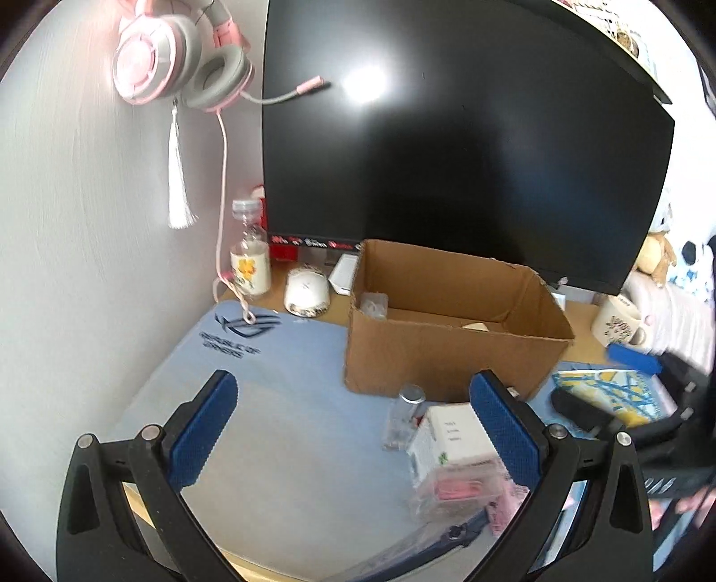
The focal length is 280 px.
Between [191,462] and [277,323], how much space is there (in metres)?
0.299

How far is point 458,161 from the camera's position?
0.270m

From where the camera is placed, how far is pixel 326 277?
0.413 metres

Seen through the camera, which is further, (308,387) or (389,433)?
(308,387)

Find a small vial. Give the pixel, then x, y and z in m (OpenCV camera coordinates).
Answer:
(405, 414), at (0.039, 0.093, 0.194)

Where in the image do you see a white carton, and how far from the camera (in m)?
(452, 441), 0.153 m

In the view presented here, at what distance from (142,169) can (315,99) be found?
8.24 inches

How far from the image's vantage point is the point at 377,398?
0.270m

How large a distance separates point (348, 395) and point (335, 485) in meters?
0.099

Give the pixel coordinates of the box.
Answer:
(448, 323)

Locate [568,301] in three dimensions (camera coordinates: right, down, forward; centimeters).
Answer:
(48.6, 2.0, 48.6)

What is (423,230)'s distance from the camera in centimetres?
32.7

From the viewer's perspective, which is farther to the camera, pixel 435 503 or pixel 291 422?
pixel 291 422

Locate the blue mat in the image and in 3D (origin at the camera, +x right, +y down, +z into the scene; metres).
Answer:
(278, 403), at (-0.076, 0.111, 0.253)

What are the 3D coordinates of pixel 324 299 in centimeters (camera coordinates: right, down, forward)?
(-4.2, 0.9, 38.6)

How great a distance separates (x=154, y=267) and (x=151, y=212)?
6.8 centimetres

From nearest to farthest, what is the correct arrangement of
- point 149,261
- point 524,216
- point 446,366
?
point 446,366 → point 149,261 → point 524,216

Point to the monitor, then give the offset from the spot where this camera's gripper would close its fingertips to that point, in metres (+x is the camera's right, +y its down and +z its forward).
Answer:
(470,157), offset (0.131, -0.187, 0.134)

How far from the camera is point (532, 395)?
249mm

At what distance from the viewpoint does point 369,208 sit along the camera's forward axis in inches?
12.57

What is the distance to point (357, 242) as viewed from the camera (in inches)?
13.67

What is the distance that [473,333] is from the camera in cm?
20.5
